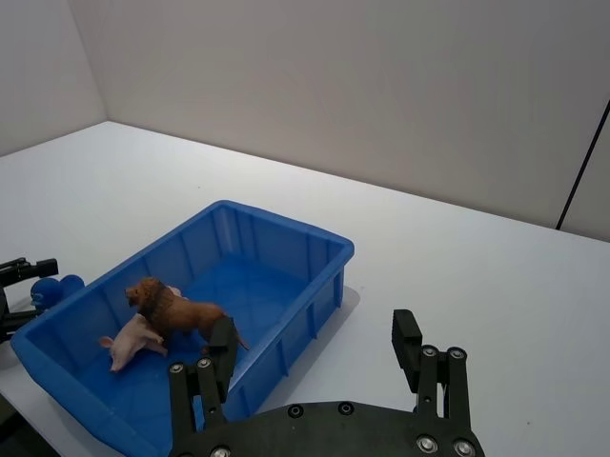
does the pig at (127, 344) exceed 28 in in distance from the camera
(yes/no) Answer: no
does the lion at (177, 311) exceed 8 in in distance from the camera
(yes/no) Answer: yes
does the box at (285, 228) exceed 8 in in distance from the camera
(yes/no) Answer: yes
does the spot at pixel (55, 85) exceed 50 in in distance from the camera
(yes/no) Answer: no
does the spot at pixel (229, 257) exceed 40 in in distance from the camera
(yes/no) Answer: no
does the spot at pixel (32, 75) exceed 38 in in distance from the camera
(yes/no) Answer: no
